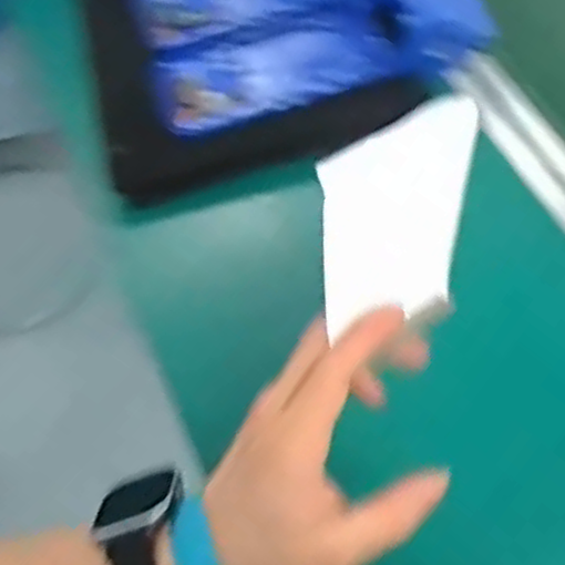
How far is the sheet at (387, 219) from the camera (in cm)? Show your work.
Edges: (417, 108), (416, 325)
Actual size ≈ 9.6 cm
Apparent size = √((417 − 416)² + (325 − 108)²) = 217 px
Focal length ≈ 820 px
Distance from the camera = focal length × actual size / apparent size = 820 × 9.6 / 217 = 36.3 cm
